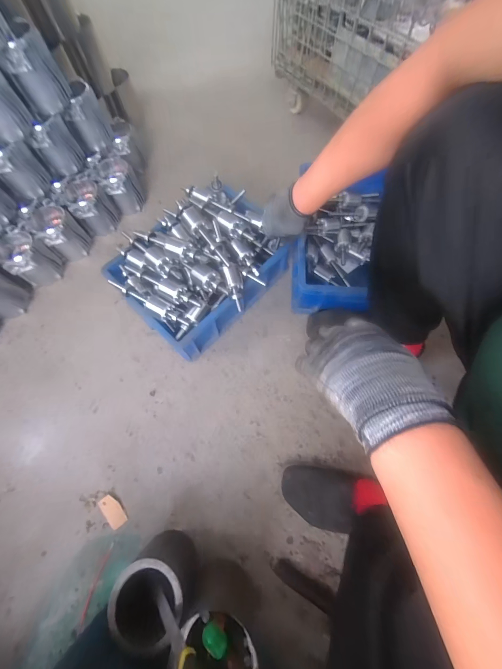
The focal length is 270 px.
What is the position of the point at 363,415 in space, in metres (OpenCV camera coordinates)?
(0.083, 0.059, 0.216)

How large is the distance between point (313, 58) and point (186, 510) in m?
1.240

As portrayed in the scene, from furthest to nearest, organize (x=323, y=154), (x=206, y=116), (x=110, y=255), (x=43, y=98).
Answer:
(x=206, y=116) > (x=110, y=255) > (x=43, y=98) > (x=323, y=154)

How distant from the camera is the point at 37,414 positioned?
2.123 feet

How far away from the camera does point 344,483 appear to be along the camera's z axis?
0.557 metres

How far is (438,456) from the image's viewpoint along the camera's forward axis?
18.3 centimetres

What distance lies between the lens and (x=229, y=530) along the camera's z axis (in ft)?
1.919

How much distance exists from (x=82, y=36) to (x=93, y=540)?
1.298 m

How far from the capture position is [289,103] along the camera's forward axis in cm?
100.7

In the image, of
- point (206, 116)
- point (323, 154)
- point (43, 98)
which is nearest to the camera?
point (323, 154)

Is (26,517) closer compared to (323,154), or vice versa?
(323,154)

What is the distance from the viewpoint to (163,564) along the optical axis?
0.446m

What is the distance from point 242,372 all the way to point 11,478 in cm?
57.8

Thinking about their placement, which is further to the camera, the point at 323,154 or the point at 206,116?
the point at 206,116

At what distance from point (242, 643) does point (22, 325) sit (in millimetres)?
840

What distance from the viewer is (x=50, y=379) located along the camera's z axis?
67.5 centimetres

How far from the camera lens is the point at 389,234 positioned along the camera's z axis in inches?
14.50

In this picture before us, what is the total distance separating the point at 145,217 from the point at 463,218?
2.764 feet

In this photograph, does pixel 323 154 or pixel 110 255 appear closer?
pixel 323 154

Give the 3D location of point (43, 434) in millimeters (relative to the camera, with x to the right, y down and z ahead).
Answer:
(-499, 237, 634)

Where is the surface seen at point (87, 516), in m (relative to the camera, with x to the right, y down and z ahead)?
(-0.354, 0.388, 0.587)

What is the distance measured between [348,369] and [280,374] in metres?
0.453

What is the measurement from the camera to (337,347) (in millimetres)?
280
